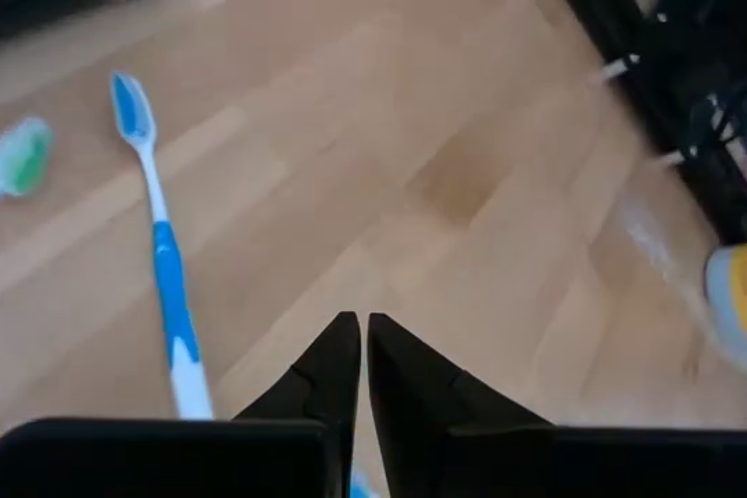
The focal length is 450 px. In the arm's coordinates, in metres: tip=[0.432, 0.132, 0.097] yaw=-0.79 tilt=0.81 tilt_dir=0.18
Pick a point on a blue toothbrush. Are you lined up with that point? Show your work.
Blue toothbrush: at (159, 256)
Where the gripper would land if lowered straight down: (225, 356)
Gap right in the image ≈ -0.032 m
Gap up in the image ≈ 0.039 m
Image right, in the arm's axes = (cos(yaw), sin(yaw)) = (cos(-0.79), sin(-0.79)) = (0.704, -0.710)
Image up, in the arm's axes = (-sin(yaw), cos(yaw)) = (0.710, 0.704)
Move = gap right × image right + gap up × image up = -0.032 × (0.704, -0.710) + 0.039 × (0.710, 0.704) = (0.005, 0.050) m
New position = tip + move = (0.432, 0.132) + (0.005, 0.050) = (0.437, 0.182) m
Distance to move = √(0.005² + 0.050²) = 0.050 m
Lined up (within 0.02 m)? 0.050 ≥ 0.02, so no
